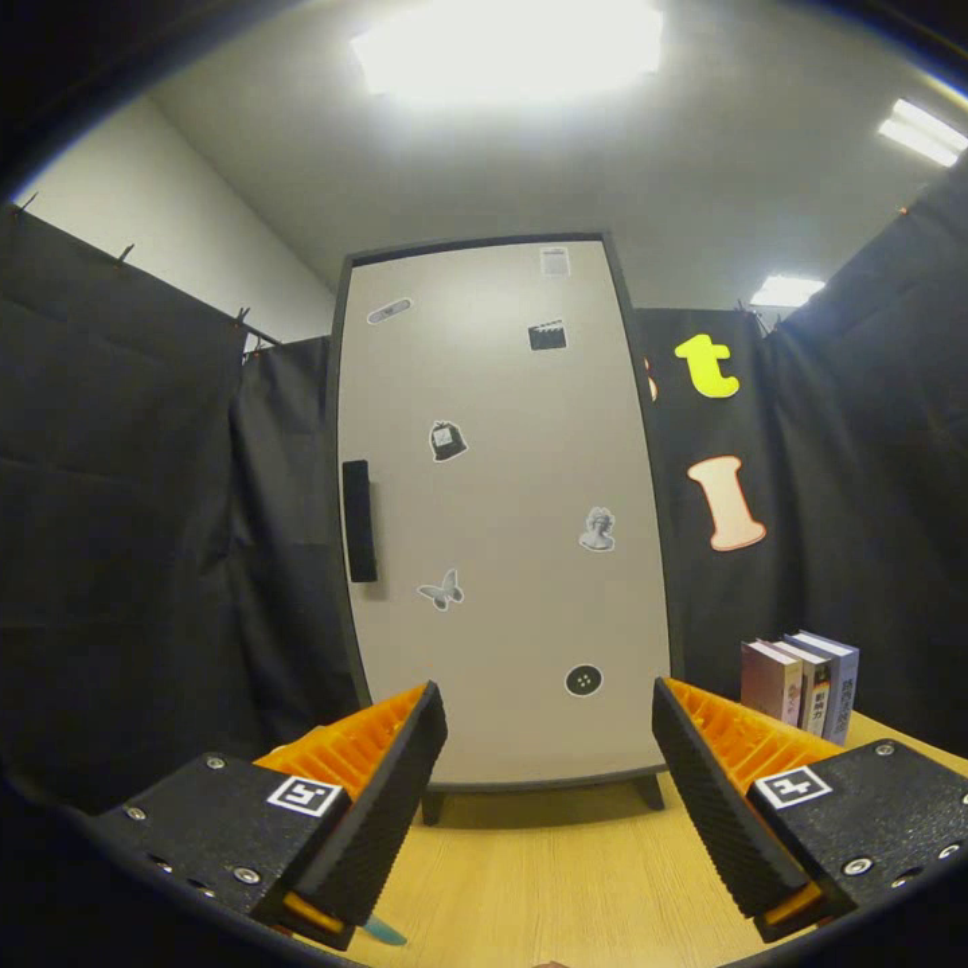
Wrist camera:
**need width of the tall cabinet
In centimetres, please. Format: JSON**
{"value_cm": 32.4}

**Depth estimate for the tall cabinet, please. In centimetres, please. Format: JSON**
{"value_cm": 43.3}

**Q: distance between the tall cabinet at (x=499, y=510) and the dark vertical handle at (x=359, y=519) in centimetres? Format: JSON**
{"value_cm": 14.3}

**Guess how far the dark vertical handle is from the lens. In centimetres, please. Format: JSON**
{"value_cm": 41.6}

